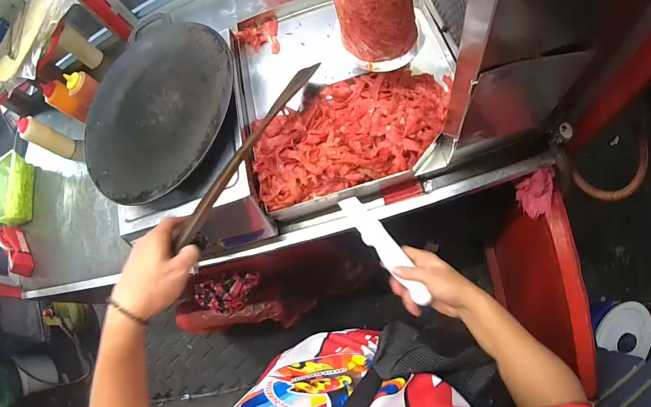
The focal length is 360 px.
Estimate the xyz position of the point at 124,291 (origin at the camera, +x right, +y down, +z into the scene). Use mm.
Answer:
(-212, 97, 324)

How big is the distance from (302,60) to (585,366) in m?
0.779

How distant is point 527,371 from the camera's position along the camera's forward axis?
375 millimetres

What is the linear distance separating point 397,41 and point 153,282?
0.416 meters

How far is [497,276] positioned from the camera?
1089 millimetres

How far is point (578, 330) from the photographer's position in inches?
19.03

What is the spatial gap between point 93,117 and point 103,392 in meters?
0.503

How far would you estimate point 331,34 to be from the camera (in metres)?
0.616

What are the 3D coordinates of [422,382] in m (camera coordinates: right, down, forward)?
(0.109, 0.213, 0.368)

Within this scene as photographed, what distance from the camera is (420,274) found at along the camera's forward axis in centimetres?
46.7

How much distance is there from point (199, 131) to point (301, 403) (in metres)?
0.393

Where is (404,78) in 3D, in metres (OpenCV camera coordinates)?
(0.128, -0.202, 0.538)

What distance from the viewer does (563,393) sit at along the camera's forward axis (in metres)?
0.346

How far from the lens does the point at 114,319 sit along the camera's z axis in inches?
12.26

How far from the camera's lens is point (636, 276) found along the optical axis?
131.0cm

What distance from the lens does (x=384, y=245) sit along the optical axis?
1.711 feet

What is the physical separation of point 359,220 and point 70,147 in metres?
0.845
